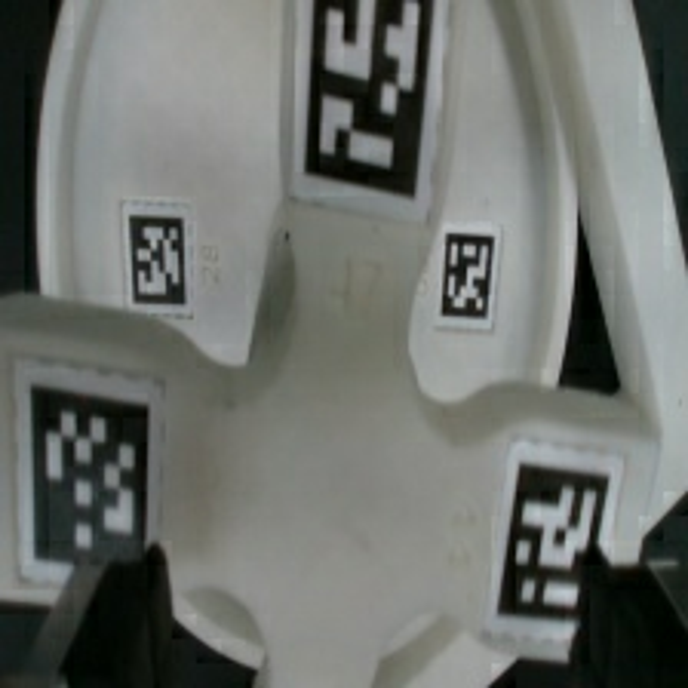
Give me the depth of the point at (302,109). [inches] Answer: 3.2
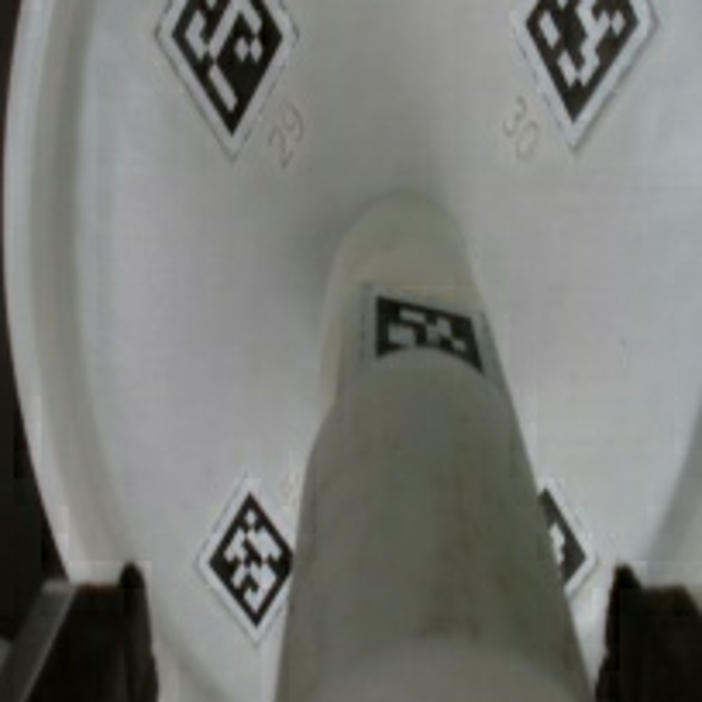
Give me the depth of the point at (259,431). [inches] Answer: 6.5
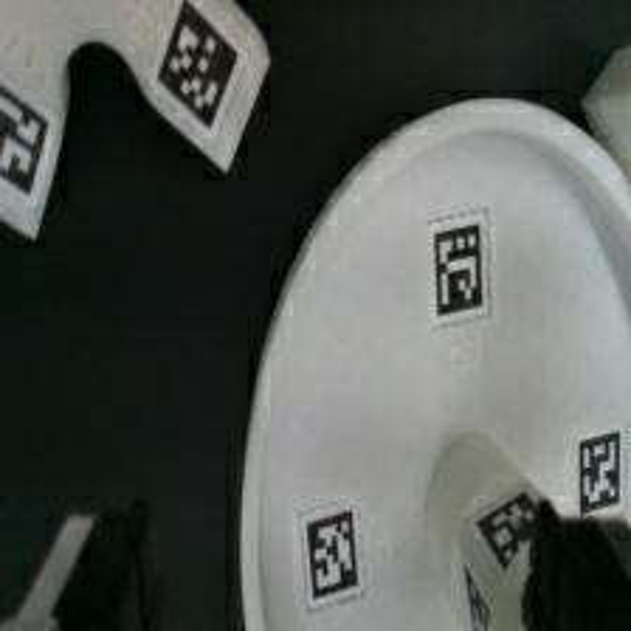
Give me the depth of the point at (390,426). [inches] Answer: 7.5
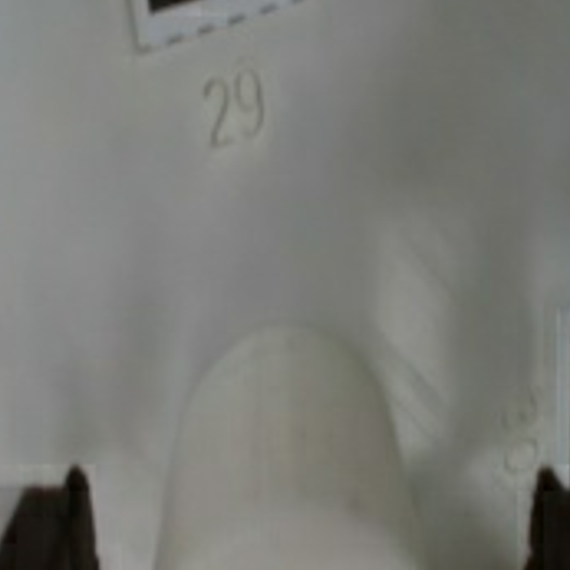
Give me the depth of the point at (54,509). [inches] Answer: 3.0
